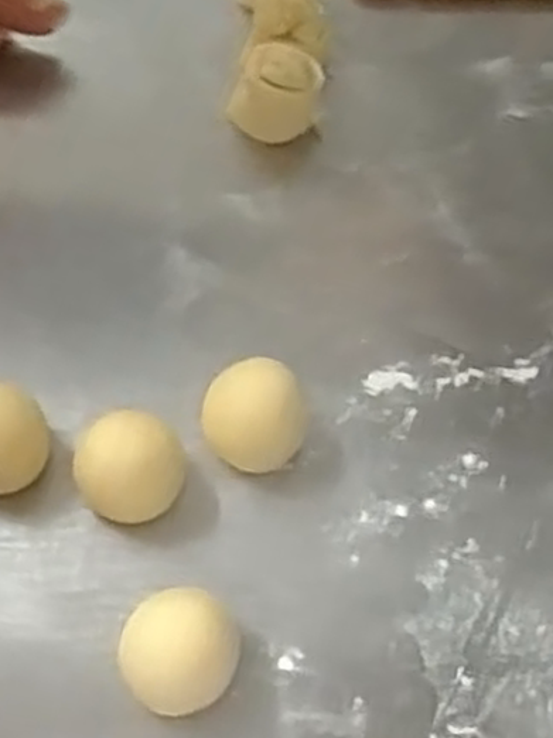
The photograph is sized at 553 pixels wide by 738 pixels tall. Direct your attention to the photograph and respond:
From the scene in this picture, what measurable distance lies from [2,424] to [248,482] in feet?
0.40

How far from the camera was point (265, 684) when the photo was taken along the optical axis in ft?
1.47

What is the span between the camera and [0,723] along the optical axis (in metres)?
0.43

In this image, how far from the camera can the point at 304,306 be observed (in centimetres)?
53.9

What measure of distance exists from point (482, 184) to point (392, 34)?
149 mm

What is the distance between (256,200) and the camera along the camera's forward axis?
22.48 inches

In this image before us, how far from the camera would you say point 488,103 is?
24.55 inches

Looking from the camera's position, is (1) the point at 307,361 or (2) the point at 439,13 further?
(2) the point at 439,13

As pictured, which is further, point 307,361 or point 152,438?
point 307,361

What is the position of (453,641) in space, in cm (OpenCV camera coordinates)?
(7.8, 12.0, 46.5)

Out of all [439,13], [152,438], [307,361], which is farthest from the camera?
[439,13]

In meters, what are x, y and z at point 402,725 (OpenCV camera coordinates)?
(0.053, 0.151, 0.446)

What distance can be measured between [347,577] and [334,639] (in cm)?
3.0

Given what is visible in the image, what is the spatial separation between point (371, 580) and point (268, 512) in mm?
57

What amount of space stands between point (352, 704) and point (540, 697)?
8.1 centimetres

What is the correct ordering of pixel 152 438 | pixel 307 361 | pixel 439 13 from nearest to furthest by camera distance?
pixel 152 438, pixel 307 361, pixel 439 13

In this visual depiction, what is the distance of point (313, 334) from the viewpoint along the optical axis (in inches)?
20.84

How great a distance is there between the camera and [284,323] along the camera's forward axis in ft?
1.75

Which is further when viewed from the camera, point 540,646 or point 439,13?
point 439,13

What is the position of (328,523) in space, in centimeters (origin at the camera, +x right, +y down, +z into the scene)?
(2.4, 7.2, 48.7)

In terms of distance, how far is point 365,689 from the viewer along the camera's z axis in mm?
451

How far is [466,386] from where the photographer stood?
20.83 inches

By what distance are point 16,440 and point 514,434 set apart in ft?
0.79
